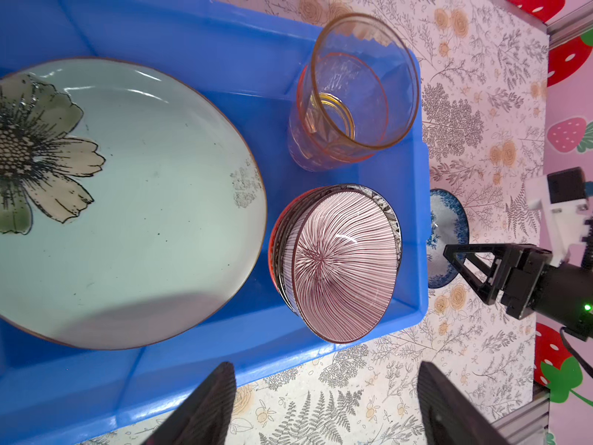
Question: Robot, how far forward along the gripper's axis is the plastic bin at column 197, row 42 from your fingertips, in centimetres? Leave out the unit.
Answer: 15.7

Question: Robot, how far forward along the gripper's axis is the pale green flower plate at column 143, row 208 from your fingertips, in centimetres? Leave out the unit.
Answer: 13.1

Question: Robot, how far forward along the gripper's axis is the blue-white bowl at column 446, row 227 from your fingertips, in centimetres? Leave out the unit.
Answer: 25.7

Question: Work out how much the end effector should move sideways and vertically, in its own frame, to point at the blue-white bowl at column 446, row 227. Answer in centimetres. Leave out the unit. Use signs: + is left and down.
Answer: -17.3, 6.3

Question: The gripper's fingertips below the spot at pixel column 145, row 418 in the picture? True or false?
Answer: false

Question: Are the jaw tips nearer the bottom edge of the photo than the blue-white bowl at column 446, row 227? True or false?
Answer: true

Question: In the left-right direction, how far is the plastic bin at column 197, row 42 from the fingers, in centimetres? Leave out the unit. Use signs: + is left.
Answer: 9.1

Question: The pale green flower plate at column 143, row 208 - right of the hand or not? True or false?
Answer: false

